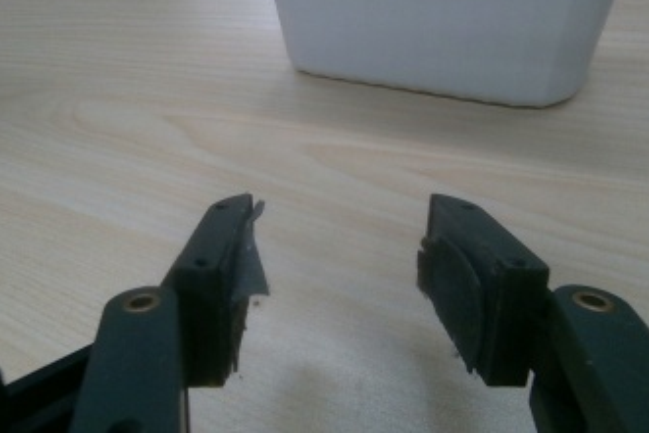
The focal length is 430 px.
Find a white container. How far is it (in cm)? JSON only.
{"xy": [471, 30], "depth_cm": 16.8}
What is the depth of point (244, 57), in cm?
26.2
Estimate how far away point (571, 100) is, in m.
0.182
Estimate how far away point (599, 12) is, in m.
0.151
